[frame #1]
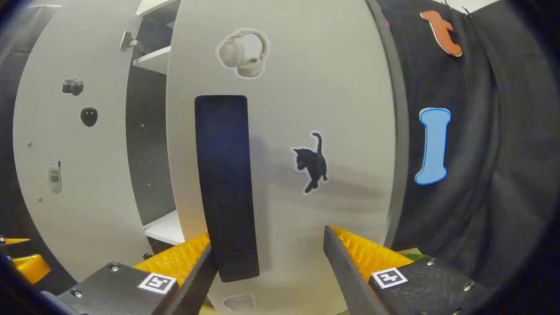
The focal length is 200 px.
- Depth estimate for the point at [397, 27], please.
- 44.3cm.
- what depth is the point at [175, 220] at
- 41.5cm.
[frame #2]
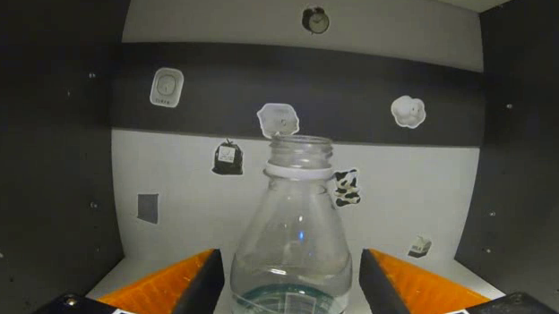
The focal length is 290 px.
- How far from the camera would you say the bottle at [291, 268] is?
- 12.4cm.
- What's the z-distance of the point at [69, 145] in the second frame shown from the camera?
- 22.0cm.
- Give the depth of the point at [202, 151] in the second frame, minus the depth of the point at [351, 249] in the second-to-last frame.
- 19.8cm.
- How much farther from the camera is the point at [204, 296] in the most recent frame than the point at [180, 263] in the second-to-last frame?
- 3.3cm.
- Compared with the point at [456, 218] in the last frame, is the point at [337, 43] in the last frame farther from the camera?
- No.
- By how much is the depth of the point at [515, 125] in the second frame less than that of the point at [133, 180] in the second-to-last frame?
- 7.6cm.
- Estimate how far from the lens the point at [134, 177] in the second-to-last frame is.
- 34.0cm.
